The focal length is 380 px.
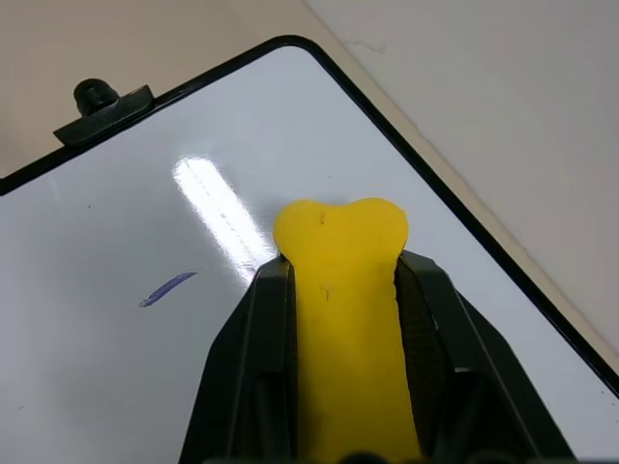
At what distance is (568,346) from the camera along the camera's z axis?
0.107 meters

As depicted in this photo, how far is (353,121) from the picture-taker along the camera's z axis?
0.419 feet

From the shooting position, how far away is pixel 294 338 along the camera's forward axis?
79 mm

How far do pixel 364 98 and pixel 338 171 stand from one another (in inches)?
1.19

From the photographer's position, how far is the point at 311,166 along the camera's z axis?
0.121 m

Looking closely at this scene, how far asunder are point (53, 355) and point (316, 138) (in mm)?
97

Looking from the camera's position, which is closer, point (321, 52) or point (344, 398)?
point (344, 398)

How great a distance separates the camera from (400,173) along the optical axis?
0.401 feet

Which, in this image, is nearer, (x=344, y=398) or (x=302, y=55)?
(x=344, y=398)

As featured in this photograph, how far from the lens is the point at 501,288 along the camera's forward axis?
11.1 cm

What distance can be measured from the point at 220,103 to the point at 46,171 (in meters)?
0.056

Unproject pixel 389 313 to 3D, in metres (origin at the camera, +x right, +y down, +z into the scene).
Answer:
(0.020, 0.020, 0.090)

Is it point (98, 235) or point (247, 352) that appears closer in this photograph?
point (247, 352)

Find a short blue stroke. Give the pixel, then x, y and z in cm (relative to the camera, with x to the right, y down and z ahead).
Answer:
[166, 289], at (-3.9, 1.6, 10.7)

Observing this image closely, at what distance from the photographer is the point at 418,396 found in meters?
0.077

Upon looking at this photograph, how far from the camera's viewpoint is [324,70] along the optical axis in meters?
0.133

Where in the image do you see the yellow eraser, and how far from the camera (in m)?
(346, 318), 0.090 m

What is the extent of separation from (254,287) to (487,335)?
0.152ft

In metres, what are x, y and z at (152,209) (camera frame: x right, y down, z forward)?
(-0.045, -0.007, 0.114)
